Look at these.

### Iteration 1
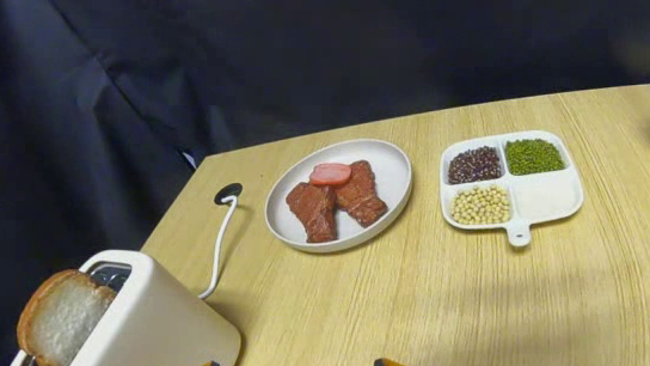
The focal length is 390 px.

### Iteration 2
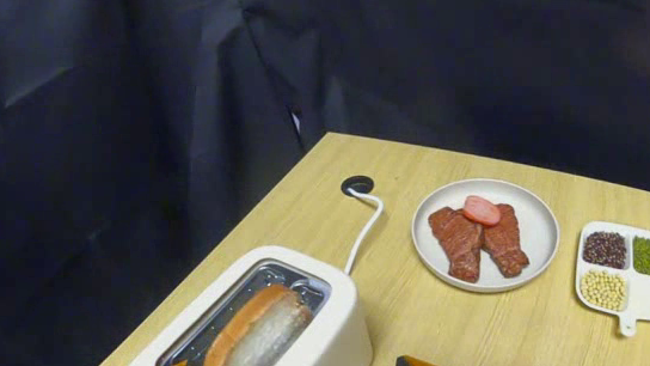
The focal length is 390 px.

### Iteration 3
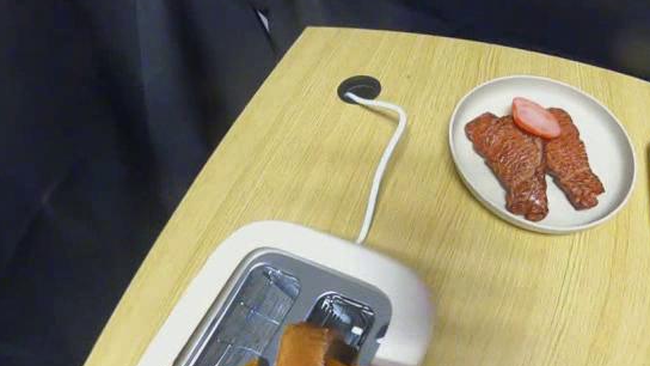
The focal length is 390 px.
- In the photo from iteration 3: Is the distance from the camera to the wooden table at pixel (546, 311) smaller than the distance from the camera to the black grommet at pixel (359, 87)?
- yes
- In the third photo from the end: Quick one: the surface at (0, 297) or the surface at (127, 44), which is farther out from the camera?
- the surface at (127, 44)
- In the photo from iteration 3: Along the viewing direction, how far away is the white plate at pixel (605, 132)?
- approx. 35.2 cm
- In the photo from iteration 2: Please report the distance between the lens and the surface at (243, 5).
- approx. 82.0 cm
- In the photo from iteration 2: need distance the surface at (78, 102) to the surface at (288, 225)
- approx. 50.3 cm
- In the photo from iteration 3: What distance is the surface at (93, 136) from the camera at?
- approx. 65.1 cm
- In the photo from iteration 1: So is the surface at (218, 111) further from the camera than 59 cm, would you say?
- yes
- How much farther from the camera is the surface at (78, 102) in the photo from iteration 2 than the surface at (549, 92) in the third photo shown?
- 25.2 cm
